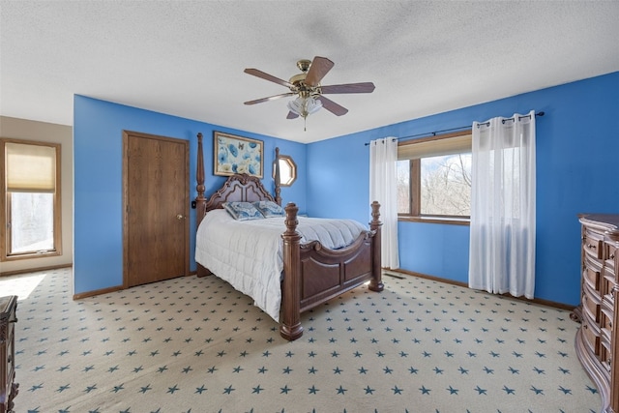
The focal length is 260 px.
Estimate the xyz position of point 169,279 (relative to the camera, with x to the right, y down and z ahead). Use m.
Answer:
(-2.09, 1.08, 3.86)

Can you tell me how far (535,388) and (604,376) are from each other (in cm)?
37

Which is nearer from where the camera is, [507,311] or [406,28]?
[406,28]

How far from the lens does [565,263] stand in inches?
110

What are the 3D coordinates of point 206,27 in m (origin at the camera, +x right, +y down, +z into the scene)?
(-0.73, -1.26, 1.83)

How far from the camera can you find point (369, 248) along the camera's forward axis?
3342 mm

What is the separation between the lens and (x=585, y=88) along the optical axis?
2.65 metres

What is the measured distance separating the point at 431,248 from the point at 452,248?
0.90ft

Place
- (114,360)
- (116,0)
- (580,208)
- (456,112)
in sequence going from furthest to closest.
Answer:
(456,112) > (580,208) > (114,360) > (116,0)

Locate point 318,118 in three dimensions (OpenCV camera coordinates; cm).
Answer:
(14, -135, 396)

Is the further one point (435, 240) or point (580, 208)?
point (435, 240)

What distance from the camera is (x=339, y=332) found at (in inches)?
92.0

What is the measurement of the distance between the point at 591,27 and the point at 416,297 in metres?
2.80

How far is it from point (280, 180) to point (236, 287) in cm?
275

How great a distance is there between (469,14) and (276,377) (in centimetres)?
274

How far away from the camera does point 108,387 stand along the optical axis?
1657 millimetres

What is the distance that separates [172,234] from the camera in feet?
12.7

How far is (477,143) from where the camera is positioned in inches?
129

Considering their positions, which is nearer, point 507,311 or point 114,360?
point 114,360

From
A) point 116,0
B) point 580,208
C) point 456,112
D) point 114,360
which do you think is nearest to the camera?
point 116,0

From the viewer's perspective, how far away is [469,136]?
3455mm

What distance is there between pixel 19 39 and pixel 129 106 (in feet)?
4.98

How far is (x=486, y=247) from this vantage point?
127 inches
